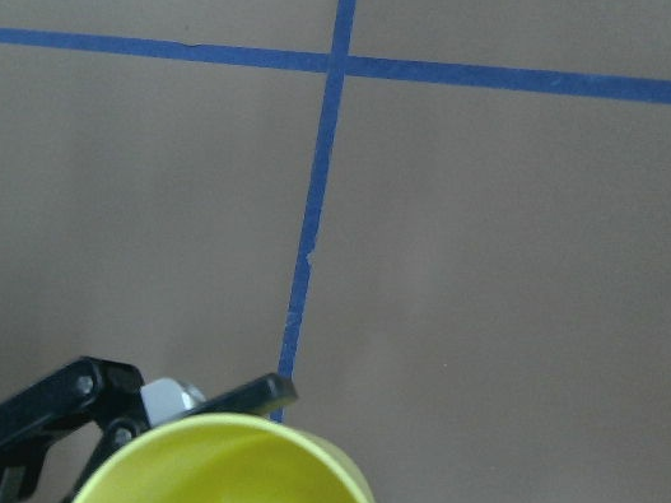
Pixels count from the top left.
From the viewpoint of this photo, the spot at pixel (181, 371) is 0.363 metres away.
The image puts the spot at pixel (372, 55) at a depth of 0.309 metres.
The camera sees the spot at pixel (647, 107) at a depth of 0.267 metres.
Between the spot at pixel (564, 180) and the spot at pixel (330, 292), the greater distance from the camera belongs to the spot at pixel (330, 292).
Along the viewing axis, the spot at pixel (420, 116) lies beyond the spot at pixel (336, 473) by 0.151 metres.
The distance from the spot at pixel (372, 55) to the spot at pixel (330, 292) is 0.128 metres.
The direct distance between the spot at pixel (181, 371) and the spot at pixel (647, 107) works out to 0.289 metres.
